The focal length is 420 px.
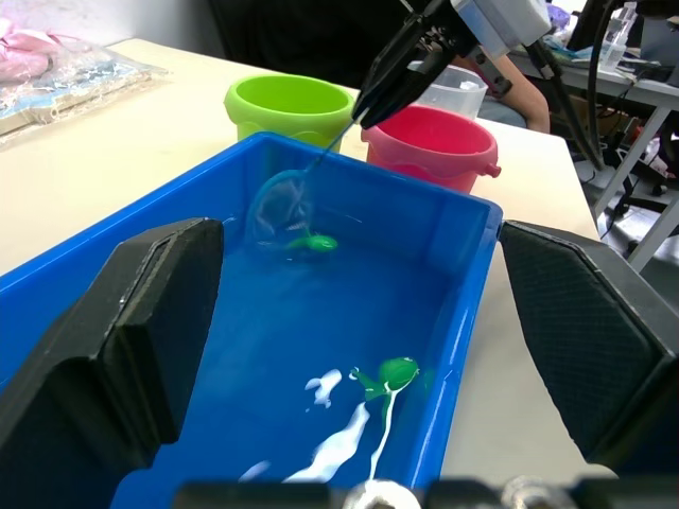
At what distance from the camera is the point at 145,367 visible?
6.1cm

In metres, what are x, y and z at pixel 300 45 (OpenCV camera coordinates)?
(-0.082, -0.482, 0.948)

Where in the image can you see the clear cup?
(458, 94)

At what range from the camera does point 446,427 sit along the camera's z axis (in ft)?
0.474

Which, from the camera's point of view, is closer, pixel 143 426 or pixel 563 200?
pixel 143 426

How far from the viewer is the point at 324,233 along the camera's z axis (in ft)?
1.051

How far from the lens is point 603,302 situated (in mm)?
63

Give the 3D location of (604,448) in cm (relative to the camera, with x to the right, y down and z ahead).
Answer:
(4.3, 3.1, 6.4)

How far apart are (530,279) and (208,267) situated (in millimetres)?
67

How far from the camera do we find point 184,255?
70 mm

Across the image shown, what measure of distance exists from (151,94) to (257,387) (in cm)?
52.7

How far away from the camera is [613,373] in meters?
0.061

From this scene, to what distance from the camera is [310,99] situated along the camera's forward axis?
0.374m

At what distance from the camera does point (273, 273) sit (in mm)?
297

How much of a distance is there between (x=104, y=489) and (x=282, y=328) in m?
0.200

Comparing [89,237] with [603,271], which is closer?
[603,271]
